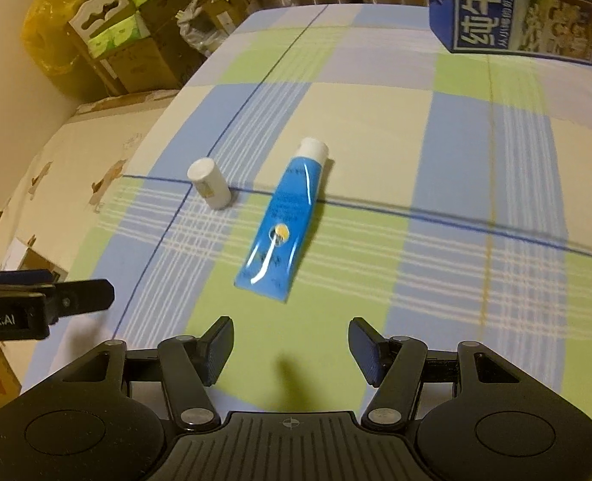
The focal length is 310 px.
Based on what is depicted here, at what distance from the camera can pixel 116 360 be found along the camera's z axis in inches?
2.82

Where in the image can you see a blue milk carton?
[523, 7]

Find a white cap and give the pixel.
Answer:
(313, 150)

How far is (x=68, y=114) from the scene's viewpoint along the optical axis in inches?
48.83

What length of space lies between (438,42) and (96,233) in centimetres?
52.1

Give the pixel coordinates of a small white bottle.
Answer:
(209, 184)

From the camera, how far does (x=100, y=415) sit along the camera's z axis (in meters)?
0.049

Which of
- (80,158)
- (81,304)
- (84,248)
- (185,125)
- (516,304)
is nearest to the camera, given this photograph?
(81,304)

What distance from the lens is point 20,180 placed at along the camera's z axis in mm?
1111

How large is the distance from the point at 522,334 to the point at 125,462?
238 millimetres

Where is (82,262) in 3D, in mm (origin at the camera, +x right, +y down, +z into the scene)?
(-247, 24, 313)

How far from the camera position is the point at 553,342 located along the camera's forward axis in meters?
0.169

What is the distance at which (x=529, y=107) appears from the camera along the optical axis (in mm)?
273

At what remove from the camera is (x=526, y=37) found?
290mm

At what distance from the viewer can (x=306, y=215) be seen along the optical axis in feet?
0.830

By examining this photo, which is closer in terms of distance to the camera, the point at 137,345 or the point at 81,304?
the point at 81,304

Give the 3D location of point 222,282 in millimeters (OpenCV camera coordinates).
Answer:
(-60, 34, 258)

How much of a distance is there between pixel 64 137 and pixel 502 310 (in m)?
1.640

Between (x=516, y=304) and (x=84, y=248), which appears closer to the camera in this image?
(x=516, y=304)

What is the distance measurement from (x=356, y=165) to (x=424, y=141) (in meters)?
0.072
